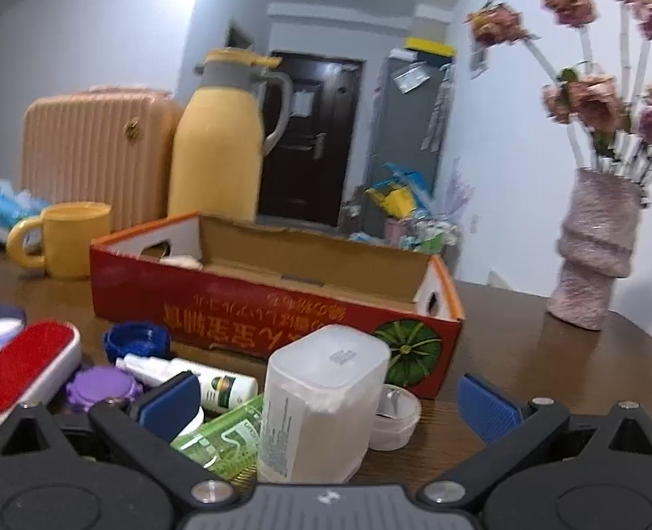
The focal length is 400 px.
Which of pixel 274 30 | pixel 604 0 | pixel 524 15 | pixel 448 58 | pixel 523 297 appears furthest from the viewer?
pixel 274 30

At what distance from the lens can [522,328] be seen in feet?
1.601

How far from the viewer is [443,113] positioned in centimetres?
286.1

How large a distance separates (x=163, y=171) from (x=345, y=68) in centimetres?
444.5

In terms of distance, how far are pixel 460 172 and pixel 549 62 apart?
117.2 centimetres

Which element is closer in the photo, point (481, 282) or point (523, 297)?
point (523, 297)

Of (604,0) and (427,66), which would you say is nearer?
(604,0)

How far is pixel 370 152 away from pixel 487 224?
155.9 cm

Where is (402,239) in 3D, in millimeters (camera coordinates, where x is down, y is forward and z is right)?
(-165, 2537, 497)

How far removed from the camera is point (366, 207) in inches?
124.25

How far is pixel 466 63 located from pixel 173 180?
2.511 metres

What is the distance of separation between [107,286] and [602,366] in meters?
0.559

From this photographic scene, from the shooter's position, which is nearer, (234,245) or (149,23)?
(234,245)

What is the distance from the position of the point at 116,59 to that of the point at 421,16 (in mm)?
2772

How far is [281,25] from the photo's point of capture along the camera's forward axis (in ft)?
14.022

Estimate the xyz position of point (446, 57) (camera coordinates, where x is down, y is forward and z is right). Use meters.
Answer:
(-1.702, 2.816, 0.977)

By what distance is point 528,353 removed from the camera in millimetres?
410

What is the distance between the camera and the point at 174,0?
2.336 meters

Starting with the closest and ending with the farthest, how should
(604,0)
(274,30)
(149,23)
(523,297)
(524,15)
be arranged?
(523,297) < (604,0) < (524,15) < (149,23) < (274,30)

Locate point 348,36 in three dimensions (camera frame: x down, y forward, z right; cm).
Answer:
(-278.0, 424.1, 26.5)

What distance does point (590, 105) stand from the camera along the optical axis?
0.354 m

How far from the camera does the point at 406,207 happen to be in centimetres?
261.8

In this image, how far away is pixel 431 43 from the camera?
286.5 cm
